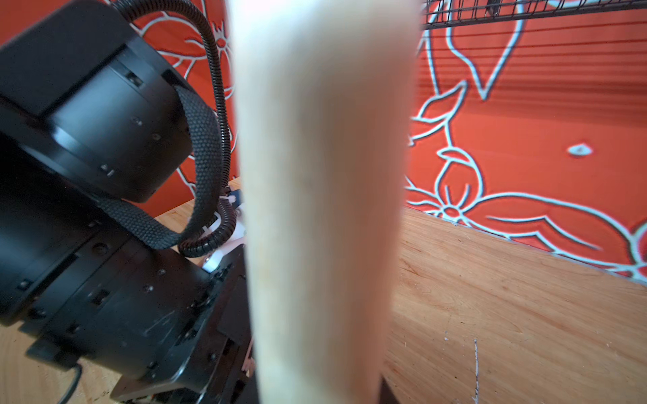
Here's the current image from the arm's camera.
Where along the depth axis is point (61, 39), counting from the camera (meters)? About 0.088 m from the camera.
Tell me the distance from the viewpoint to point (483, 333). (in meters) 0.243 m.
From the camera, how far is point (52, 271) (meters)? That's 0.096 m.
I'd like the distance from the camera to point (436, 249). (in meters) Roughly 0.347 m from the viewpoint.
